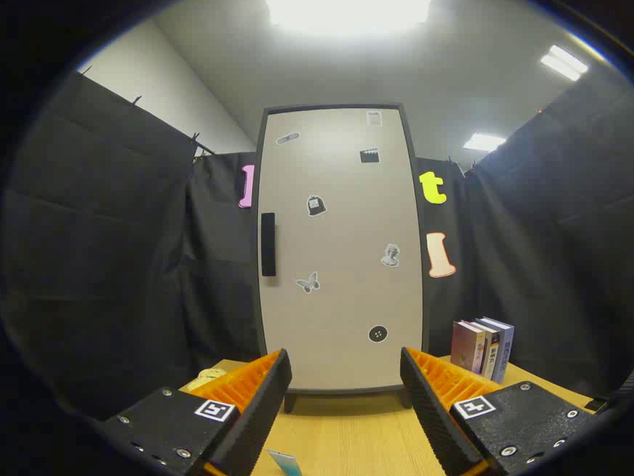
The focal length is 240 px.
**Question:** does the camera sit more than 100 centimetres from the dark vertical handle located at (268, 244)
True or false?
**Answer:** False

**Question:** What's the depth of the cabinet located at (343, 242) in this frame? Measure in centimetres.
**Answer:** The camera is 47.3 centimetres from the cabinet located at (343, 242).

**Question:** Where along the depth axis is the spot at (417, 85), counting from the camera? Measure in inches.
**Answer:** I'd estimate 74.1 inches.

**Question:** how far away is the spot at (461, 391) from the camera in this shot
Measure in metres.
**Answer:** Depth: 0.069 metres.

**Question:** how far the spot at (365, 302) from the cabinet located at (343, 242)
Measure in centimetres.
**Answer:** They're about 14.5 centimetres apart.

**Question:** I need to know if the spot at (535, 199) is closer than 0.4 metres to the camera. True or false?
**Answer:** False

